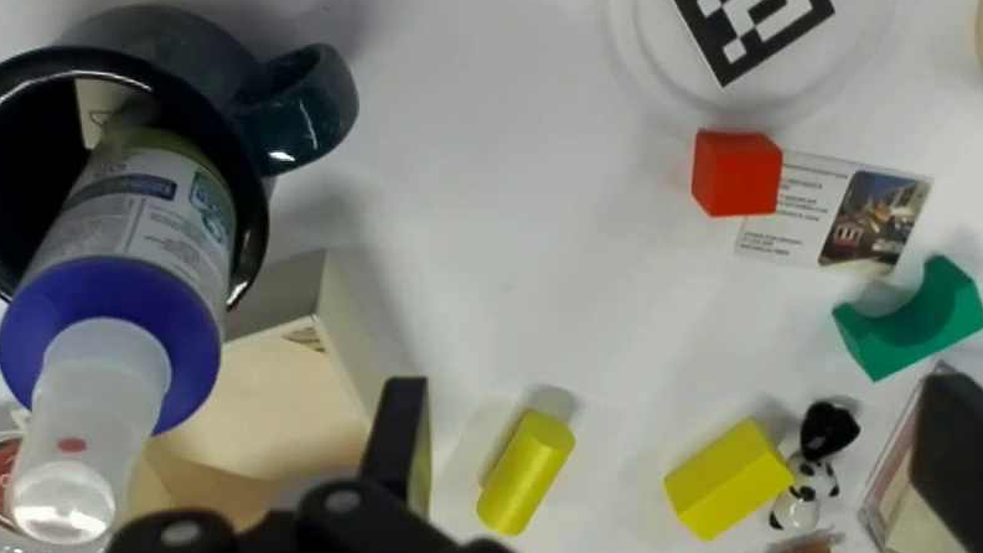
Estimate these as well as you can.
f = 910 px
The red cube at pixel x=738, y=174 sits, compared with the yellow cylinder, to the right in the photo.
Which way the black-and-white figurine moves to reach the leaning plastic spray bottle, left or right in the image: left.
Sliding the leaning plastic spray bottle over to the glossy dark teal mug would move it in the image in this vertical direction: up.
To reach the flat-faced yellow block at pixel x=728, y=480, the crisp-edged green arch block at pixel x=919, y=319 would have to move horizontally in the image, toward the left.
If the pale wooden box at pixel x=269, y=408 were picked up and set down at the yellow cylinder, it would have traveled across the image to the right.
